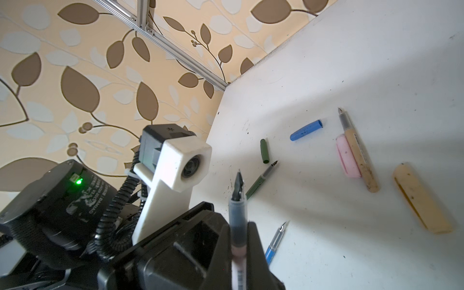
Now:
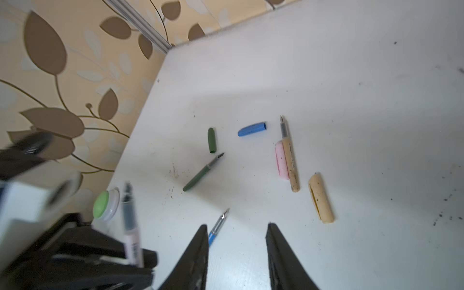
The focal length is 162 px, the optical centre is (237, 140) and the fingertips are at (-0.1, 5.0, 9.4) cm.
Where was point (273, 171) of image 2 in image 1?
[338, 171]
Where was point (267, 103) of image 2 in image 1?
[319, 100]
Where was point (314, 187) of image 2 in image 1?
[403, 181]
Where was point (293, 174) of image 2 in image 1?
[366, 168]
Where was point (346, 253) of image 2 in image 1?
out of view
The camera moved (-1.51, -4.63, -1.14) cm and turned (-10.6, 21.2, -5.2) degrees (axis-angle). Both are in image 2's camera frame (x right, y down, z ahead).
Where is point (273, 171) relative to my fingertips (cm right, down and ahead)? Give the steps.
Same point in image 1: (338, 171)
Lens distortion: small
Corrected for the turn = (338, 171) rotated by (10.6, -21.2, 5.2) degrees = (265, 143)
Parallax in y = 143 - 171 = -28 px
Pixels from centre = 143 - 140 = 3 px
Depth = (focal length * move down - pixels from centre * move ahead) / parallax = (162 * (-4.63) - 3 * (-1.14)) / (-28) = (-750.06 - (-3.42)) / (-28) = -746.64 / (-28) = 26.7 cm
Right of the camera ~ 5.9 cm
Down from the camera ~ 4.8 cm
Offset = (right, down, depth) - fingertips = (5.9, 4.8, 26.7) - (-0.1, 5.0, 9.4) = (6.0, -0.2, 17.3) cm
Between the fingers? no
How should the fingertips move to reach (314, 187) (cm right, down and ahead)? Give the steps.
Same point in image 1: (403, 181)
Lens distortion: small
Corrected for the turn = (403, 181) rotated by (10.6, -21.2, 5.2) degrees = (306, 153)
Parallax in y = 153 - 187 = -34 px
Pixels from centre = 153 - 140 = 13 px
Depth = (focal length * move down - pixels from centre * move ahead) / parallax = (162 * (-4.63) - 13 * (-1.14)) / (-34) = (-750.06 - (-14.82)) / (-34) = -735.24 / (-34) = 21.6 cm
Right of the camera ~ 10.2 cm
Down from the camera ~ 5.8 cm
Offset = (right, down, depth) - fingertips = (10.2, 5.8, 21.6) - (-0.1, 5.0, 9.4) = (10.3, 0.8, 12.2) cm
Between the fingers? no
